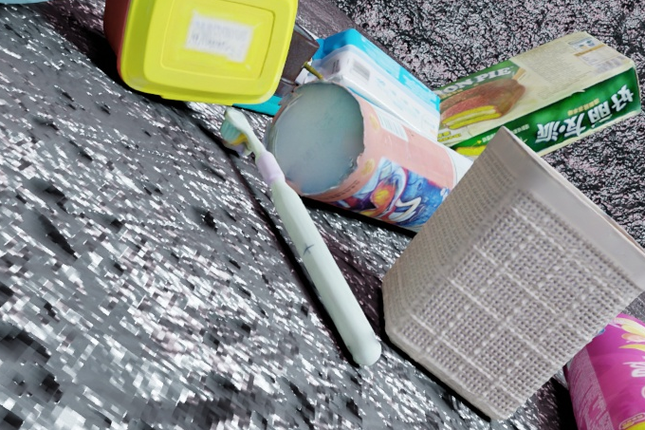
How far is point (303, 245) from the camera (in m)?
0.414
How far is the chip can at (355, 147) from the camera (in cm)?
58.7
